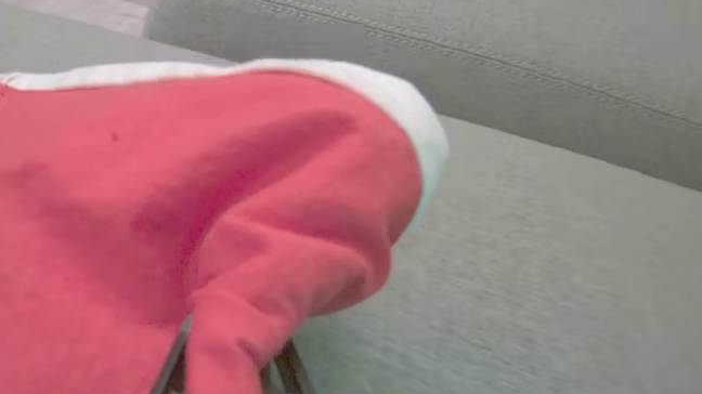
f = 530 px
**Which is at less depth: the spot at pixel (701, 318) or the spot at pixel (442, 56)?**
The spot at pixel (701, 318).

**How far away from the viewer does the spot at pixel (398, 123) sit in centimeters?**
11.7 cm.

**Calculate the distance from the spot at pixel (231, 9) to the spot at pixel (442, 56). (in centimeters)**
17.5 cm.

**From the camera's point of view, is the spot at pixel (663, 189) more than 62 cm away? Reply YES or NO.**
NO.

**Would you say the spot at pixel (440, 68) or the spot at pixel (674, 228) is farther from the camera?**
The spot at pixel (440, 68).

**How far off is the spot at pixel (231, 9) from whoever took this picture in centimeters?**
46.5 cm.

